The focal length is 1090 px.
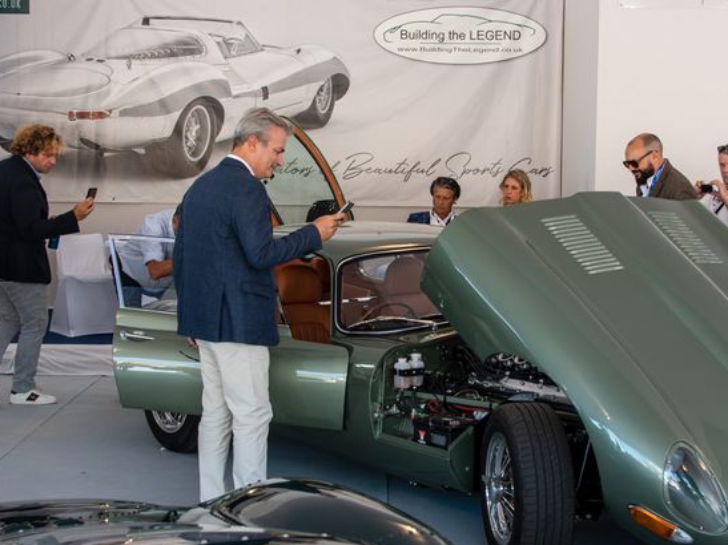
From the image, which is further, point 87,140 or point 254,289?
point 87,140

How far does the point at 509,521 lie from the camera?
12.6ft

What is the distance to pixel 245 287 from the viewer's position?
161 inches

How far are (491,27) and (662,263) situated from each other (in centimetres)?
635

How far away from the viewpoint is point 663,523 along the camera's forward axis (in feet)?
11.1

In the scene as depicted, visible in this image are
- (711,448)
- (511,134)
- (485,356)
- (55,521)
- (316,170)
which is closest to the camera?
(55,521)

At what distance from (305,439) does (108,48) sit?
6.23 meters

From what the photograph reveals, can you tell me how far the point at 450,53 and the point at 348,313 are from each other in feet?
19.1

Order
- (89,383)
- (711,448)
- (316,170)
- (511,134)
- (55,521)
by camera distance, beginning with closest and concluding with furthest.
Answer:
(55,521)
(711,448)
(316,170)
(89,383)
(511,134)

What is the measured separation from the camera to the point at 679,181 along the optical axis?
588cm

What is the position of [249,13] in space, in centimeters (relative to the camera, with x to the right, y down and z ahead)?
(-106, -240, 1017)

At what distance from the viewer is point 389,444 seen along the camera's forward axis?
174 inches

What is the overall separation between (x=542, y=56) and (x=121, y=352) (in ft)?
20.3

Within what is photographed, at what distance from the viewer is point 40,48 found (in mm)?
10181

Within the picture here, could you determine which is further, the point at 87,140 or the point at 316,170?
the point at 87,140

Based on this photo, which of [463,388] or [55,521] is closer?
[55,521]

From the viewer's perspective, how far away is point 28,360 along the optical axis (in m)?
6.50

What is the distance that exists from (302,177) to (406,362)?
1.60 metres

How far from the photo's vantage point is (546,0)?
33.0 feet

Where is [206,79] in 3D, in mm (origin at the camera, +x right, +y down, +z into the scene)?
(-1462, -1804, 10211)

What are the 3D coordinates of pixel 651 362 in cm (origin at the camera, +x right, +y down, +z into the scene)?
(97, 30, 367)

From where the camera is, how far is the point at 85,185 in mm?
10305

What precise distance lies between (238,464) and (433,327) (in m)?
1.15
